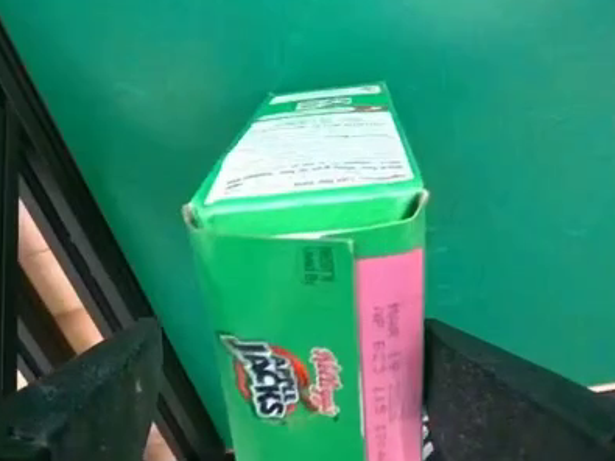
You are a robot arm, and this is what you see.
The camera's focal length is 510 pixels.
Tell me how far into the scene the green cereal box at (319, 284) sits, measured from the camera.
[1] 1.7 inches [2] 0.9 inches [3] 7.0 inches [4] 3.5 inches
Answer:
[4] 3.5 inches
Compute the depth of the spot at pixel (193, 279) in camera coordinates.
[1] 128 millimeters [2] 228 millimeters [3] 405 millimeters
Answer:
[2] 228 millimeters
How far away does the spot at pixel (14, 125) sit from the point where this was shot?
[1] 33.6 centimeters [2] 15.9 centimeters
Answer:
[2] 15.9 centimeters
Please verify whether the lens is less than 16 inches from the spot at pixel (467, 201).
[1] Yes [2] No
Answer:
[1] Yes
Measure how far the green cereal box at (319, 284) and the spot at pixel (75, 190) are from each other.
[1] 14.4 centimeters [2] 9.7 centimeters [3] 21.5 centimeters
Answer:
[1] 14.4 centimeters
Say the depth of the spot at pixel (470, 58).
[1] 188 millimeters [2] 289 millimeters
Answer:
[1] 188 millimeters
